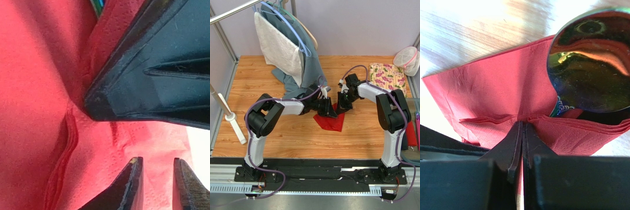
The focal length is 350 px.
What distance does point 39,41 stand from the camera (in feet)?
0.429

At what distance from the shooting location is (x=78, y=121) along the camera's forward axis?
0.148m

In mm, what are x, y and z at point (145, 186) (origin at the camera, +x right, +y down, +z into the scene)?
(22, 43, 185)

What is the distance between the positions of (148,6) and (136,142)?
0.080 m

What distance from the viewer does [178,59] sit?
114mm

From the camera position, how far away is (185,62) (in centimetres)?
11.4

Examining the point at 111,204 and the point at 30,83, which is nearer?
the point at 111,204

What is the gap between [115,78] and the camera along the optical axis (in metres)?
0.124

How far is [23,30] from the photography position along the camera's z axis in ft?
0.412

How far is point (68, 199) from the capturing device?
0.499ft

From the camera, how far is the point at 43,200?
145mm

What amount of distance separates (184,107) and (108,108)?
0.029 m

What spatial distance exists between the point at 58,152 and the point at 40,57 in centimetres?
3.8

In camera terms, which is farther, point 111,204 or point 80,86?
point 80,86

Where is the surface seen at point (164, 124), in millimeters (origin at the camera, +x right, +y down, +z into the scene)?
(32, 10, 184)

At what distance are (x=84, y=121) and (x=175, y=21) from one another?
63mm

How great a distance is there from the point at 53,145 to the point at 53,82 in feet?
0.082

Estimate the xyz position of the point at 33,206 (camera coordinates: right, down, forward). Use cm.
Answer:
(-2.7, 4.0, 14.2)

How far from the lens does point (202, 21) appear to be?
102 mm

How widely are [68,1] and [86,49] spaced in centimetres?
1.9
